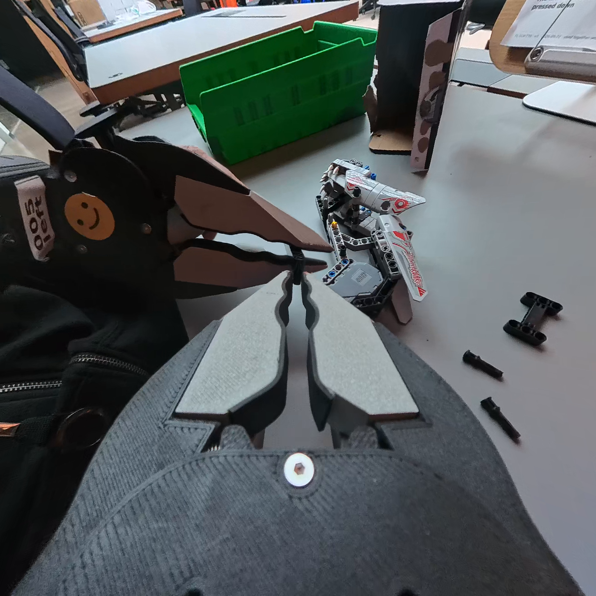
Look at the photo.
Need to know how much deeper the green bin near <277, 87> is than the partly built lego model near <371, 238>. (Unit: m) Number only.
0.134
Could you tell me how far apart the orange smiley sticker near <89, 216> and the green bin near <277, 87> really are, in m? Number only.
0.346
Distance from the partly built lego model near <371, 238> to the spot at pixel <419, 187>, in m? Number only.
0.141
